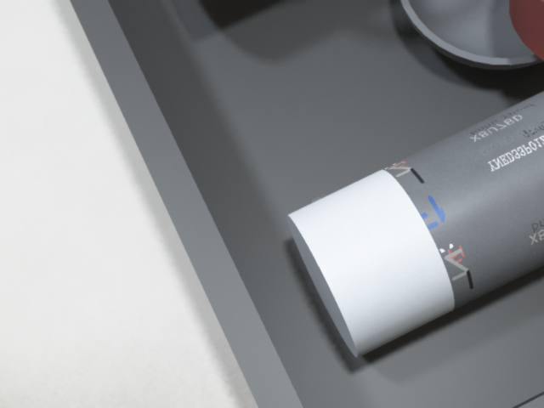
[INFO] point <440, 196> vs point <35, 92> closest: Point <440, 196>.
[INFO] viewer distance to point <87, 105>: 39.9 cm.
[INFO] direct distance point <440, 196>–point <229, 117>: 11.8 cm.
